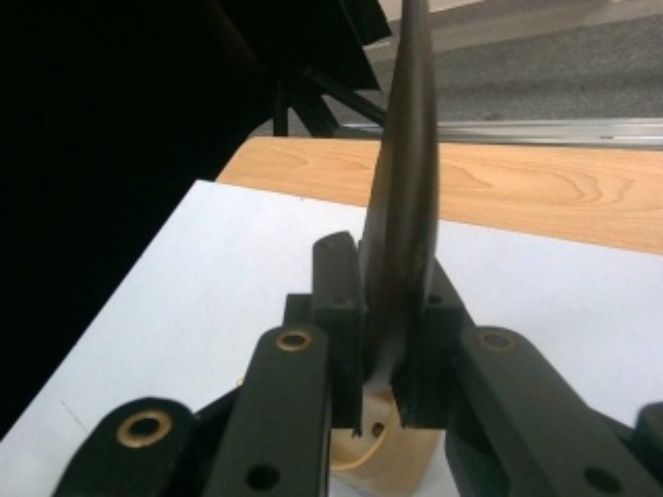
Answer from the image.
What's the additional depth of point column 88, row 212 compared with point column 537, row 162?
0.669m

distance camera point column 587, row 466
0.047m

distance from camera to point column 83, row 351?
0.500m

Between point column 537, row 162 and point column 587, row 466, how far is it?
0.368m

Calculate the distance from point column 83, row 351 to point column 19, row 353.
0.636m

I'd like the distance from the camera to point column 19, row 353.
0.974m

Quick one: depth of point column 150, row 94?
1.111m

Could you estimate how far point column 591, row 88 is from the camera?
1.226m

